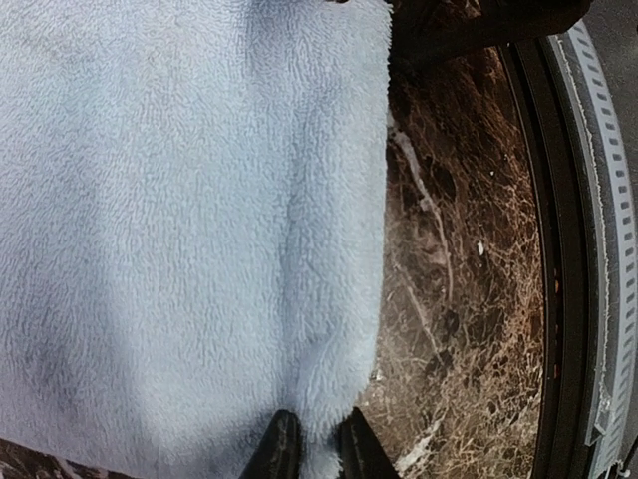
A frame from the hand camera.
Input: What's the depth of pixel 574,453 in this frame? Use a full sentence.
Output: Relative to the camera, pixel 574,453 sits at a depth of 6.0 inches.
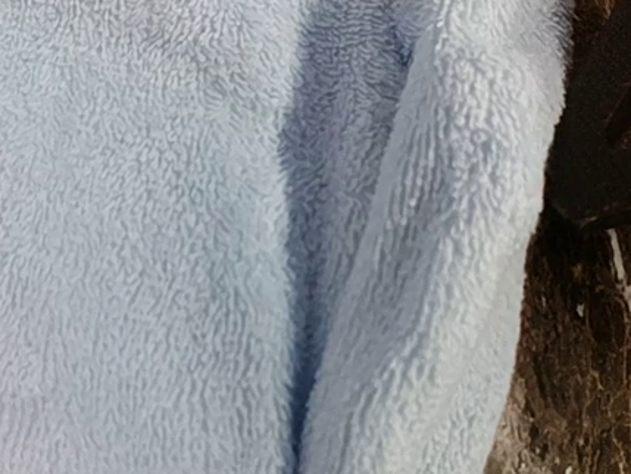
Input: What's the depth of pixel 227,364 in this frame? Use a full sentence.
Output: Relative to the camera, pixel 227,364 sits at a depth of 3.6 inches.
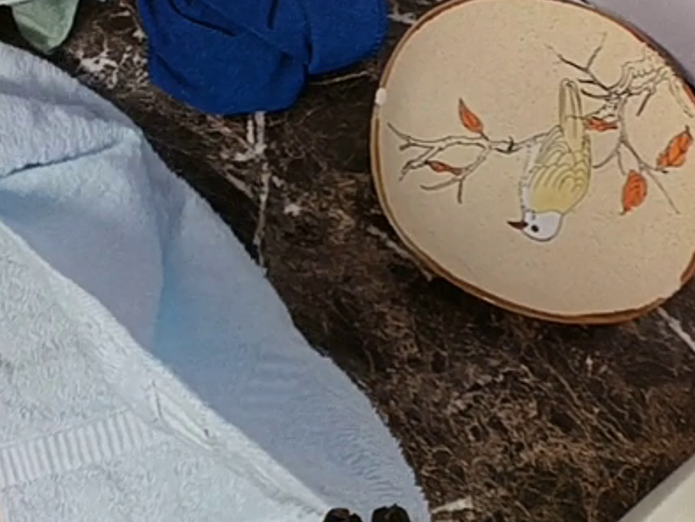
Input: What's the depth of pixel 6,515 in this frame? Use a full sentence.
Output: Relative to the camera, pixel 6,515 sits at a depth of 10.2 inches.
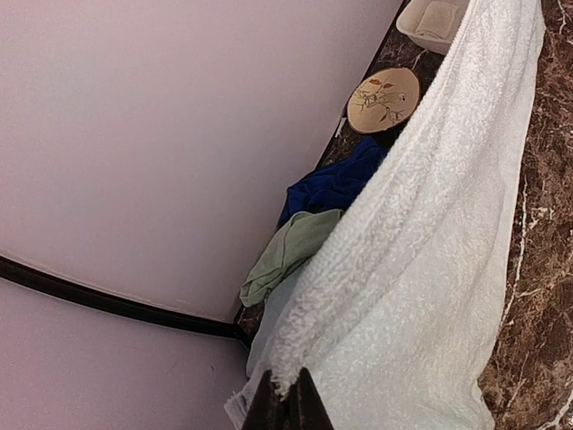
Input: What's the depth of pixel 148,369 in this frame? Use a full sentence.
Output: Relative to the camera, pixel 148,369 sits at a depth of 18.5 inches.
